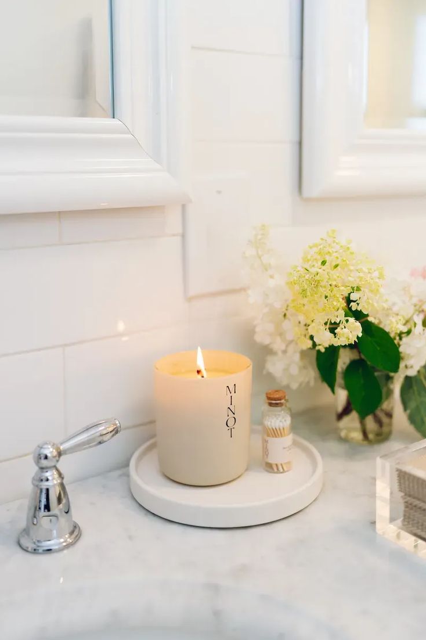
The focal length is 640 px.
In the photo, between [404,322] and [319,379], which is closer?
[404,322]

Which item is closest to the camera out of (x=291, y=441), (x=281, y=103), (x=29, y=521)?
(x=29, y=521)

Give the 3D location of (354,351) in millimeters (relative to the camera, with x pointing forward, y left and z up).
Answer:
(758, -167, -37)

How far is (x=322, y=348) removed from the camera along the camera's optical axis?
0.72 meters

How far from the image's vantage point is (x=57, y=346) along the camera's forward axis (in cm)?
67

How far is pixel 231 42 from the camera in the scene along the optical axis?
2.44 feet

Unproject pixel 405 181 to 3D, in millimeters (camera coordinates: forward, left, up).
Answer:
(914, -274, 196)

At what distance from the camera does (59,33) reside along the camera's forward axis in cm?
62

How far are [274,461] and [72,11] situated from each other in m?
0.49

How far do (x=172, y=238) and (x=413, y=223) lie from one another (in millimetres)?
427

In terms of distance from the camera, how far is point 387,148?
0.90m

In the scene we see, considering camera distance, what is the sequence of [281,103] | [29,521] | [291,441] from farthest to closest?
1. [281,103]
2. [291,441]
3. [29,521]

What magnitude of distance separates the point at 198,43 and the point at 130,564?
1.78 feet

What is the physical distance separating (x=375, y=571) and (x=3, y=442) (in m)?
0.37

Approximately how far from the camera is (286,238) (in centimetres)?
83

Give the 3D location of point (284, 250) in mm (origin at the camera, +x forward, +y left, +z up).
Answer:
(833, -92, 90)

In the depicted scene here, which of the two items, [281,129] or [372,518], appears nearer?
[372,518]

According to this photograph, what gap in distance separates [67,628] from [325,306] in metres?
0.38

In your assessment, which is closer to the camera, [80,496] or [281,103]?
[80,496]

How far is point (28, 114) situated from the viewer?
1.95 ft

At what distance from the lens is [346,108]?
83 cm

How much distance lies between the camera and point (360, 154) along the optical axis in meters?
0.86

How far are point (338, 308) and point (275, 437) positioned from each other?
0.15 metres
